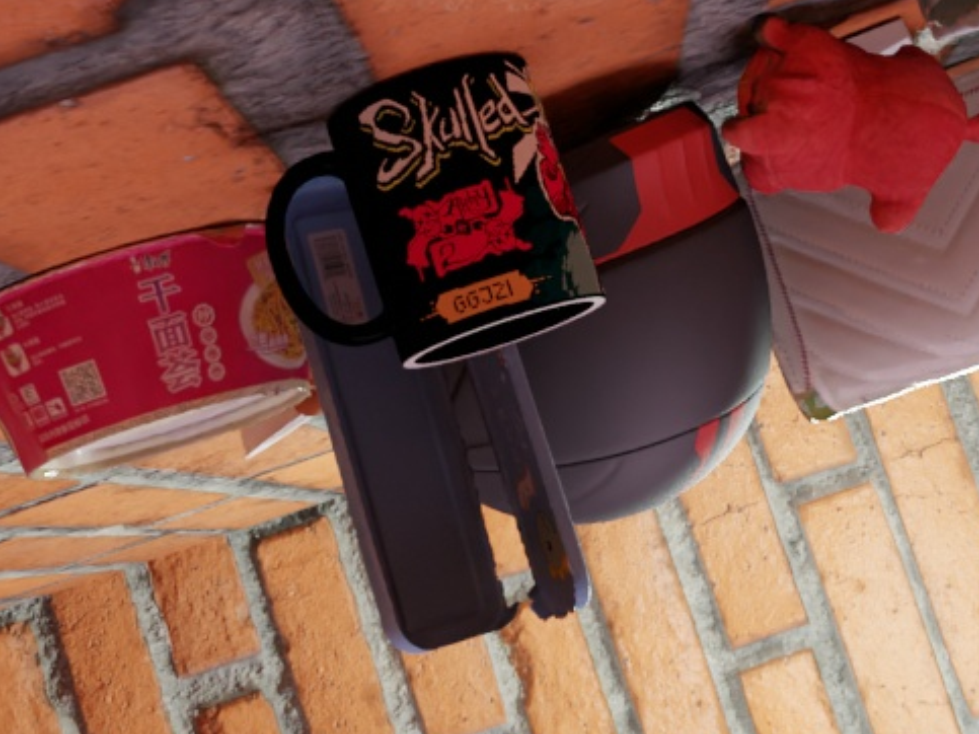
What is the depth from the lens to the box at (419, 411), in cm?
77.1
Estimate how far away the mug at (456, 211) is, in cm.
70.9
